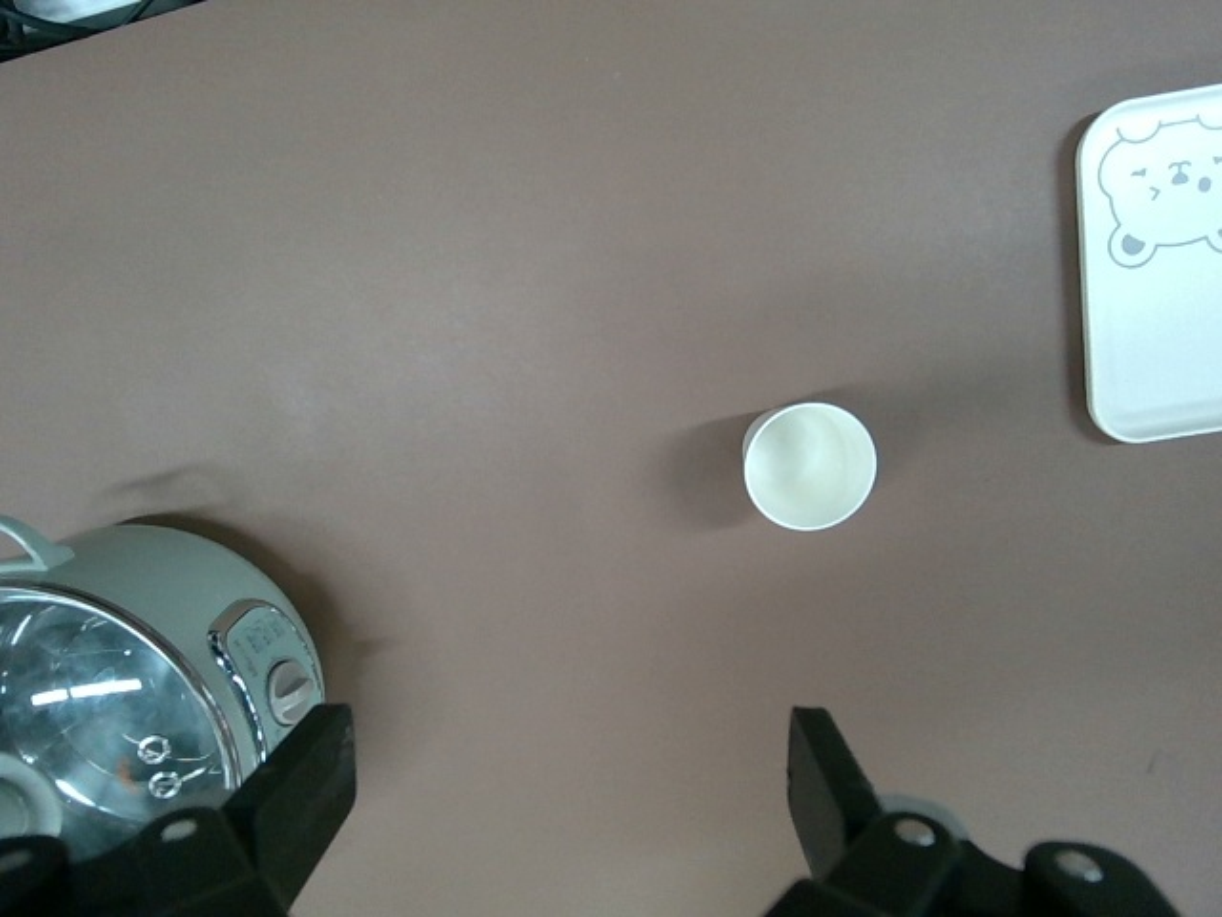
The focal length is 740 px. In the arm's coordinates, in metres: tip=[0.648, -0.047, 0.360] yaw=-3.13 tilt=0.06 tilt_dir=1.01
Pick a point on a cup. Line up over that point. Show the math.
Cup: pixel (808, 453)
Spot straight below the gripper: (619, 484)
Offset right in the picture ≈ 0.133 m
Offset up in the picture ≈ 0.021 m
Picture right, in the arm's axes = (cos(yaw), sin(yaw)) = (cos(-3.13), sin(-3.13)) = (-1.000, -0.012)
Picture up, in the arm's axes = (-sin(yaw), cos(yaw)) = (0.012, -1.000)
Move = offset right × picture right + offset up × picture up = 0.133 × (-1.000, -0.012) + 0.021 × (0.012, -1.000) = (-0.133, -0.023) m
Goal = tip + move = (0.648, -0.047) + (-0.133, -0.023) = (0.515, -0.070) m
Length of the move = √((-0.133)² + (-0.023)²) = 0.135 m
Lined up before the move (within 0.02 m)? 0.135 ≥ 0.02, so no
